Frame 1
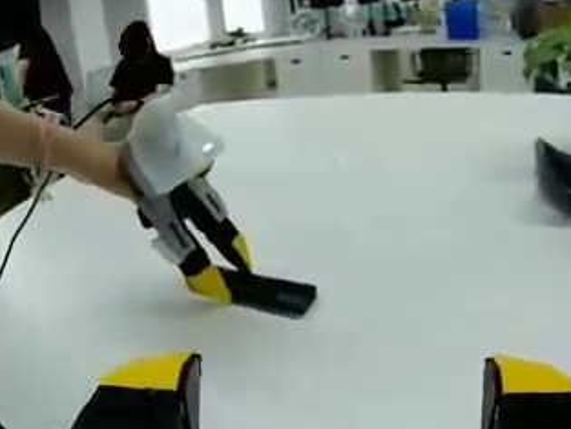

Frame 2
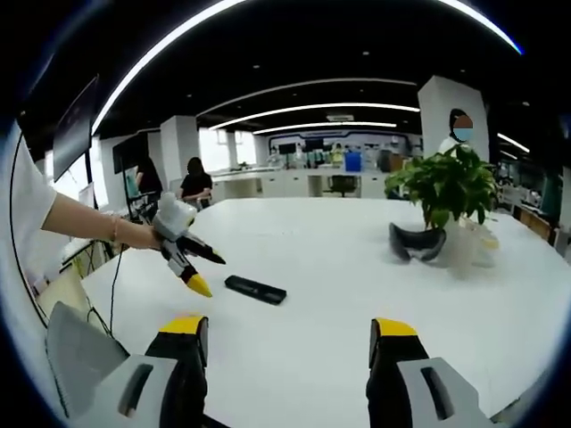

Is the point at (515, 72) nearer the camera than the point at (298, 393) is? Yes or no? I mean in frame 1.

no

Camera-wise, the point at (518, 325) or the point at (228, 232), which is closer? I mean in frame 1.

the point at (518, 325)

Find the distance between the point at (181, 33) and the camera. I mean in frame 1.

169.8 inches

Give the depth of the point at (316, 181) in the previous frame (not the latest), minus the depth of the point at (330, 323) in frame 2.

12.8 inches

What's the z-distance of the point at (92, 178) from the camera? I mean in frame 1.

12.7 inches

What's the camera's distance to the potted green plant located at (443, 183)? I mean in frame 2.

13.3 inches

